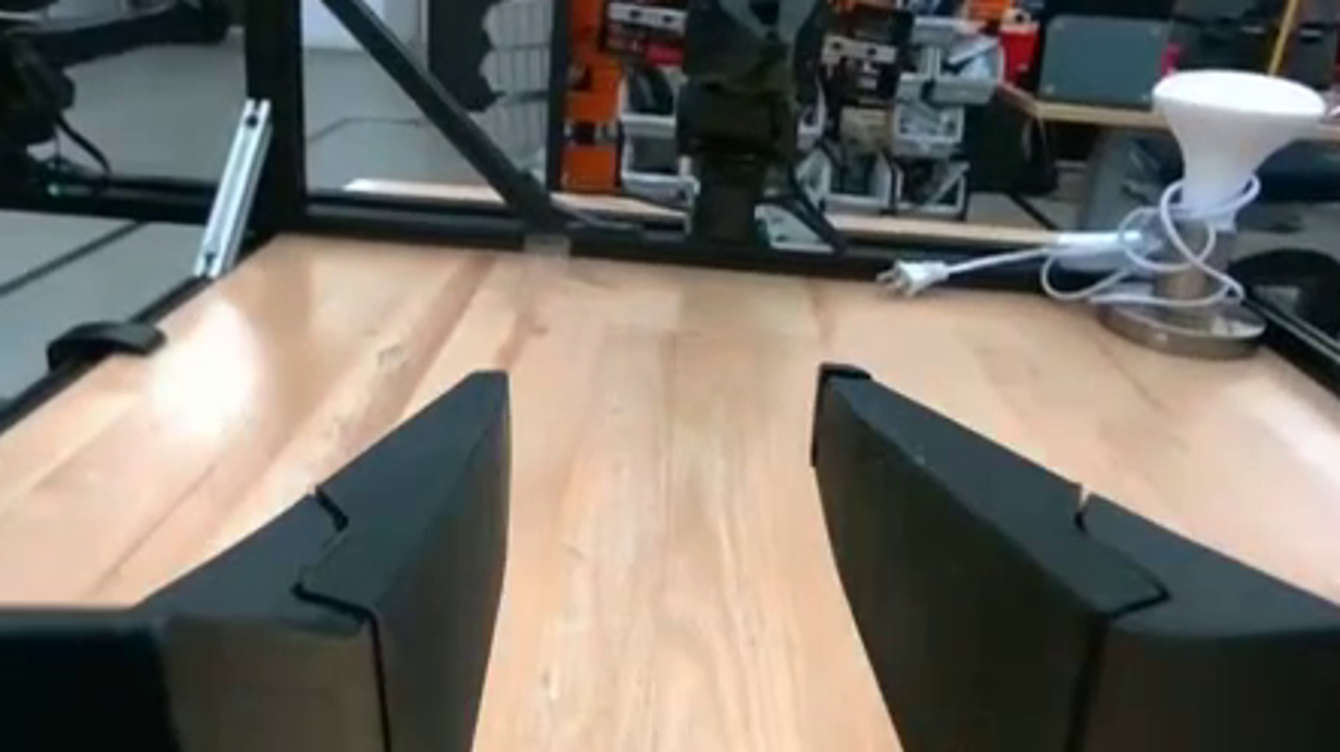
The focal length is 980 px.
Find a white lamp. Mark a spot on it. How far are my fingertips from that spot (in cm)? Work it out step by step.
Where the fingertips would meet: at (659, 412), depth ~ 10.9 cm
White lamp: at (1220, 116), depth ~ 60.5 cm
Forward = object depth - fingertip depth = 60.5 - 10.9 = 49.6 cm
Right of the fingertips ~ 39.9 cm
Down from the fingertips ~ -9.9 cm
Straight-line distance = sqrt(forward**2 + right**2 + down**2) = sqrt(49.6**2 + 39.9**2 + (-9.9)**2) = 64.4 cm
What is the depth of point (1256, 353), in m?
0.64
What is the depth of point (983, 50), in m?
2.20
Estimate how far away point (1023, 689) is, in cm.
6.5
